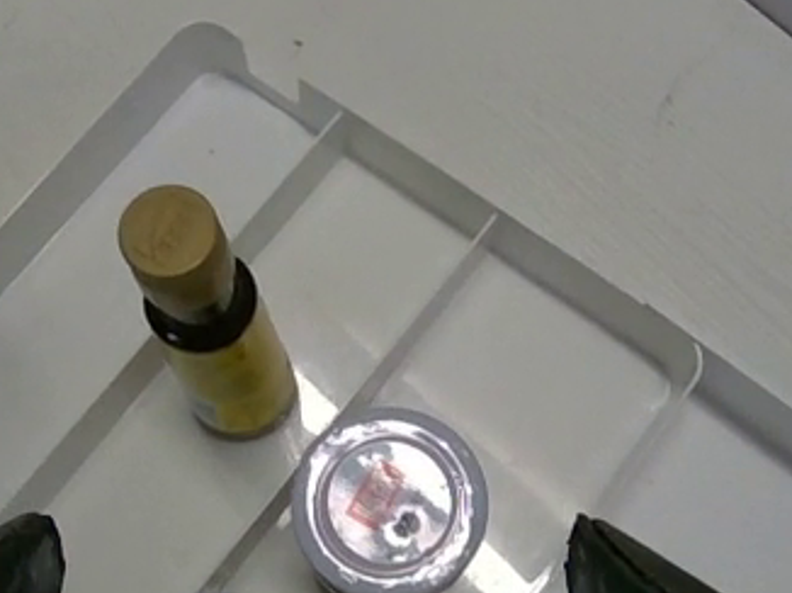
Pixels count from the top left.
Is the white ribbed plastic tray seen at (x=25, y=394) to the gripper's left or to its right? left
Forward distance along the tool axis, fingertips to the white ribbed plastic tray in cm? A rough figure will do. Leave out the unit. 19
